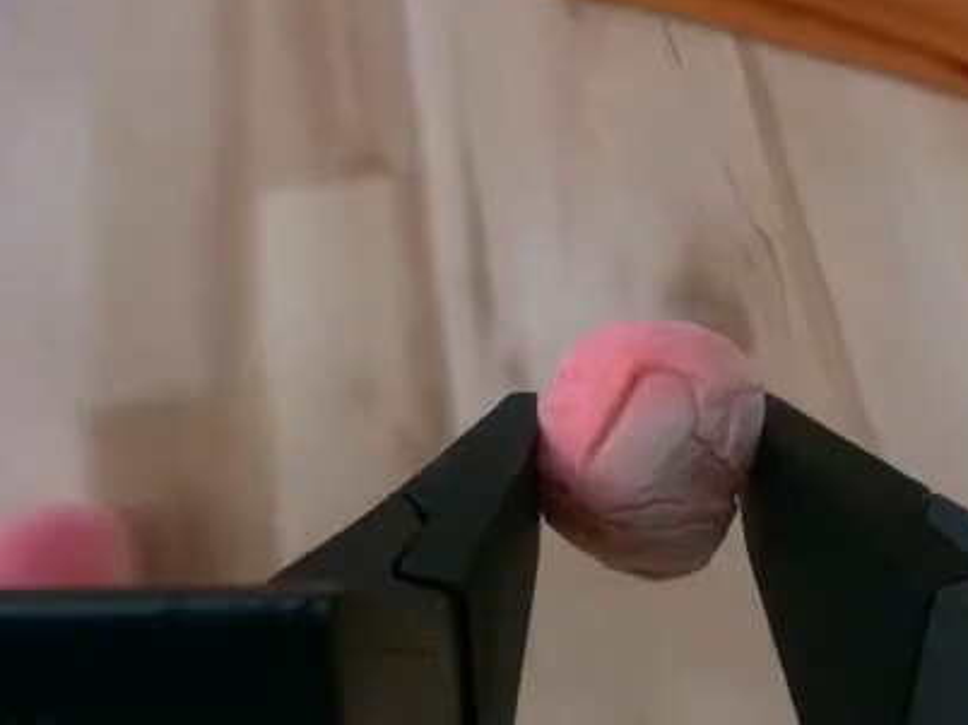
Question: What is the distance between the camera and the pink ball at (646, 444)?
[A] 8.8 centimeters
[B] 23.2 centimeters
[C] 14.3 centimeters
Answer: [A]

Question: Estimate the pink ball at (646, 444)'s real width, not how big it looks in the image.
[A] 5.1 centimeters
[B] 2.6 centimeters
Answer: [B]

